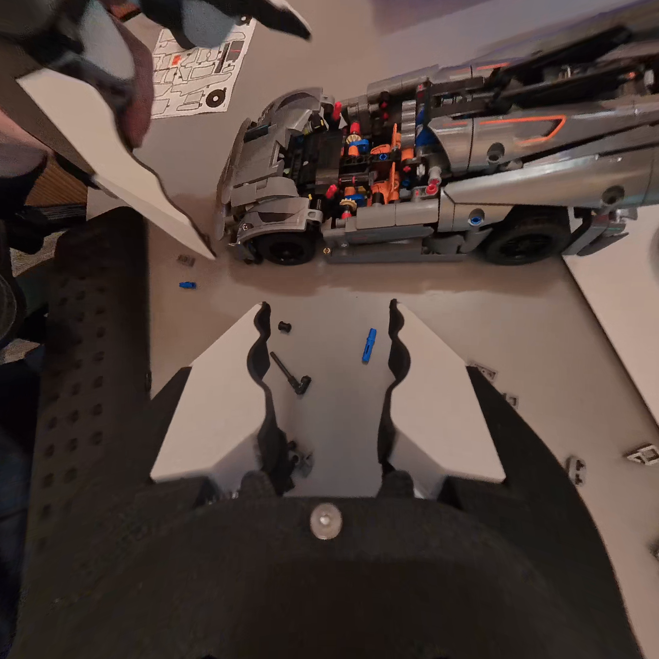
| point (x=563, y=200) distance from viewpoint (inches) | 5.5 |
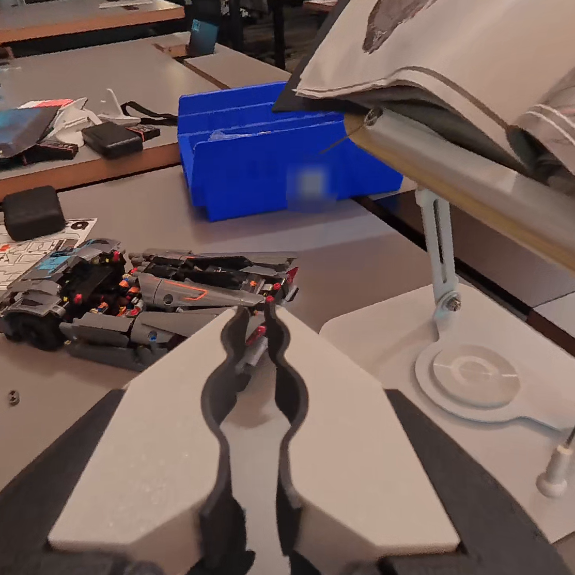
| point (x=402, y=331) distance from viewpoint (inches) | 14.8 |
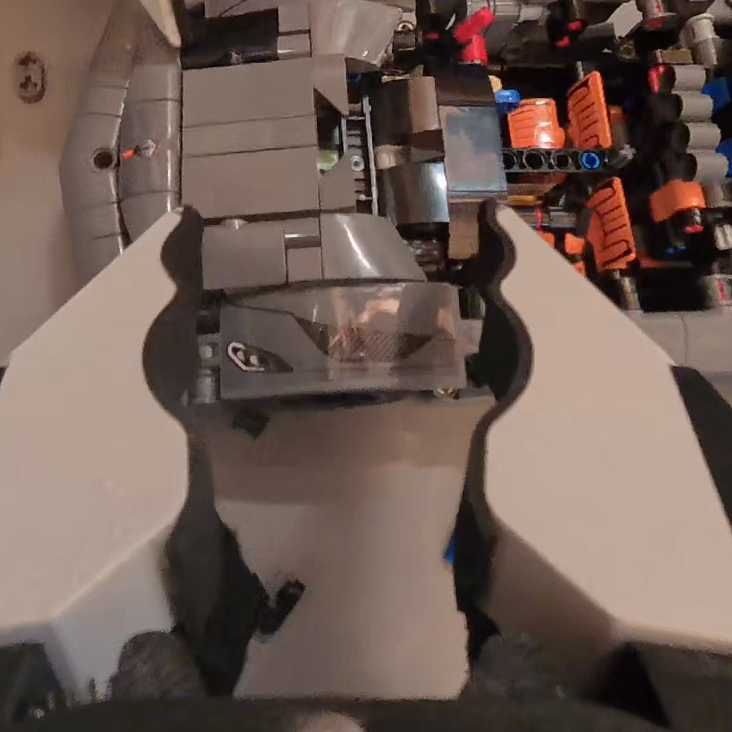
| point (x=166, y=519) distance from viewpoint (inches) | 2.8 |
